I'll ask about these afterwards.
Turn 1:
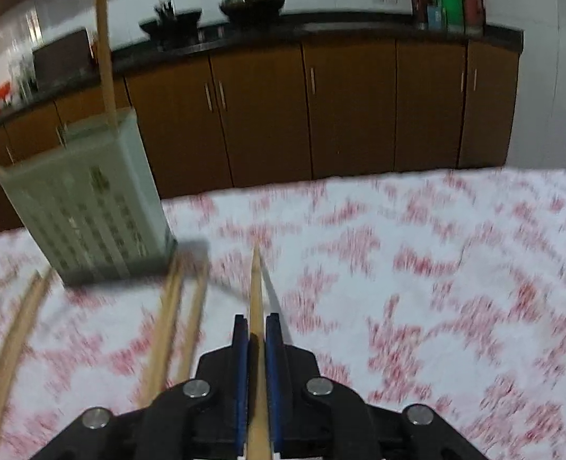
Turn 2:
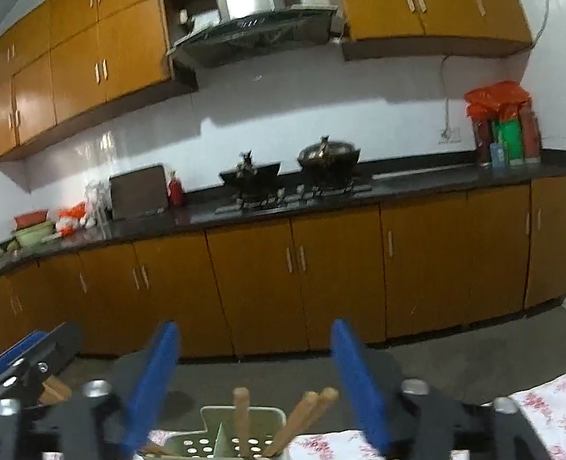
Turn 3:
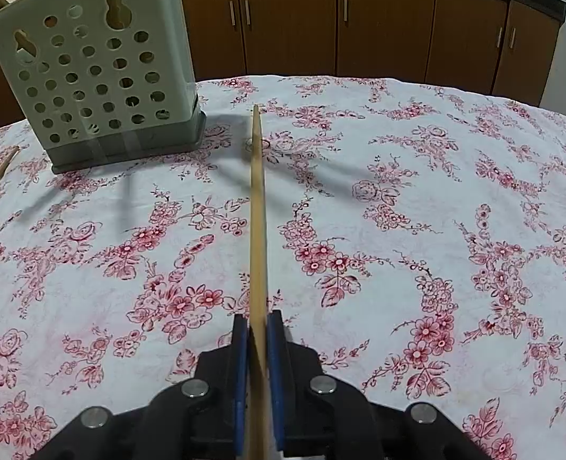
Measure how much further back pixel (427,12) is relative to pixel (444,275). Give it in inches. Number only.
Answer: 35
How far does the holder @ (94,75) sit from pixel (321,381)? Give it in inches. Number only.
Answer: 8
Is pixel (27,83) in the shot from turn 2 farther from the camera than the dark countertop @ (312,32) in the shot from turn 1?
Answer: yes
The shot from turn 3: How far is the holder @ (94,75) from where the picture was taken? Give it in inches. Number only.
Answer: 7
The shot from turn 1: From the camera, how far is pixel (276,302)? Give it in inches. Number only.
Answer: 10
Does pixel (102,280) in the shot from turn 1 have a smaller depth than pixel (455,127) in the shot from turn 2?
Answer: yes
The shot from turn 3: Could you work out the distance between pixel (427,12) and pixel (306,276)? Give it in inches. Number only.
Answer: 56
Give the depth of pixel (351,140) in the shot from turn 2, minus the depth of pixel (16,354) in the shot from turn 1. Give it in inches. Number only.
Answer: 63
